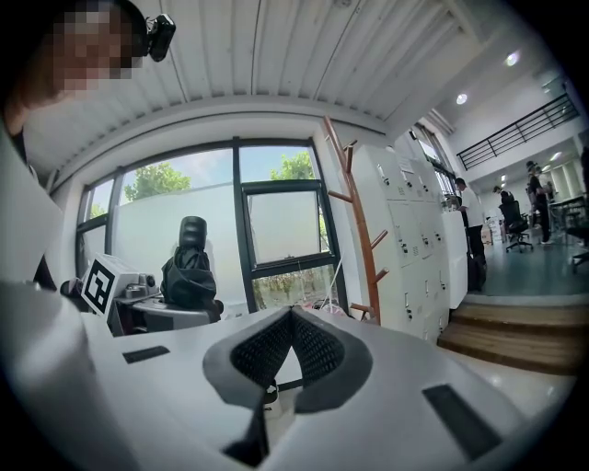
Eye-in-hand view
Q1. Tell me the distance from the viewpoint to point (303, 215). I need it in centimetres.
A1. Approximately 154.6 cm

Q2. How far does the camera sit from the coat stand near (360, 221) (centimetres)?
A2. Approximately 43.7 cm

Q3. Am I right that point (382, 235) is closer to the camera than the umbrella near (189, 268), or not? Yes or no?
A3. No

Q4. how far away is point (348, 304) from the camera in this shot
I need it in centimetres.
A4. Approximately 130.7 cm

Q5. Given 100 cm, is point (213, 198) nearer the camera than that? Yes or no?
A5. No

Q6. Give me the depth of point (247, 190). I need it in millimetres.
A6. Approximately 1262 mm

